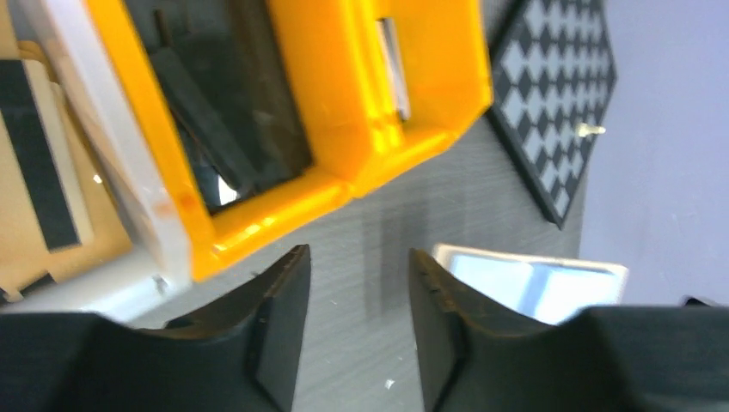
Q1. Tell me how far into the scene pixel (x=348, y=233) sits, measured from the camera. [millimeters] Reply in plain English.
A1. Pixel (x=348, y=233) sits 317 mm from the camera.

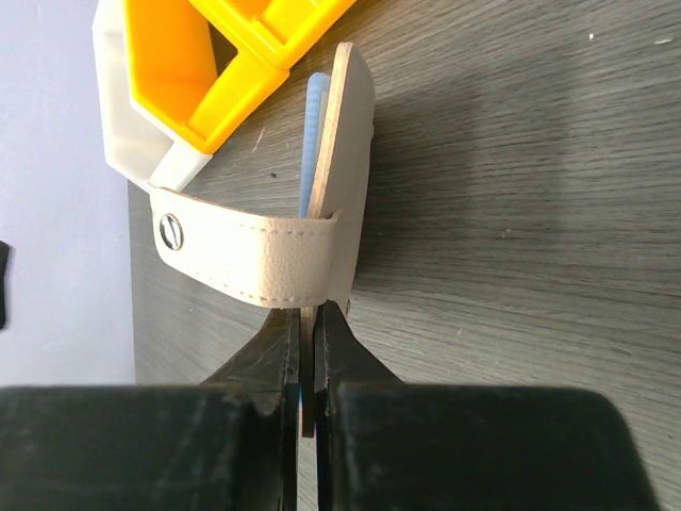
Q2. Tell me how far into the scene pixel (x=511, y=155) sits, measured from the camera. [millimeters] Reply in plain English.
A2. Pixel (x=511, y=155) sits 181 mm from the camera.

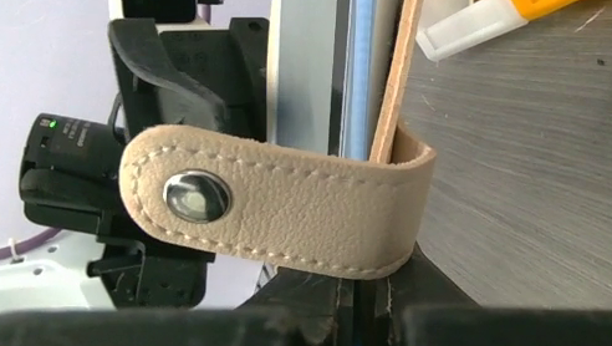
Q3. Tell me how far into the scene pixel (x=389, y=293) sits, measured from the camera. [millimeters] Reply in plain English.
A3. Pixel (x=389, y=293) sits 84 mm from the camera.

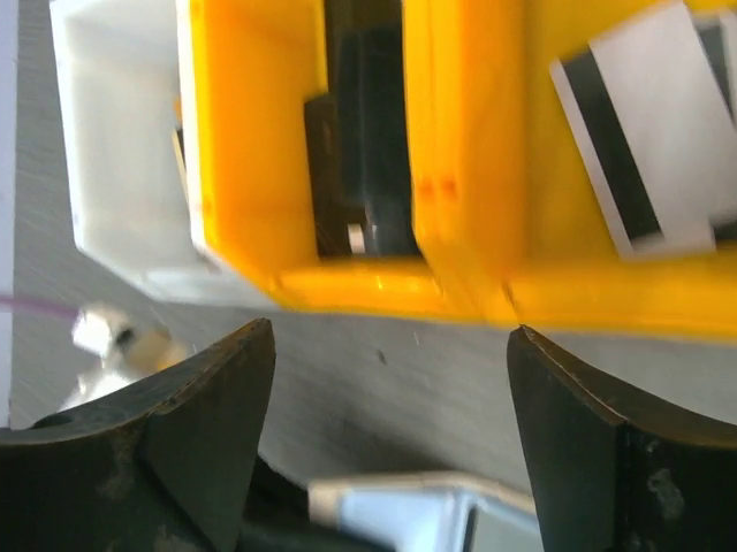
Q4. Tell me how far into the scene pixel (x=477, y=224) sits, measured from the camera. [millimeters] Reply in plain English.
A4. Pixel (x=477, y=224) sits 174 mm from the camera.

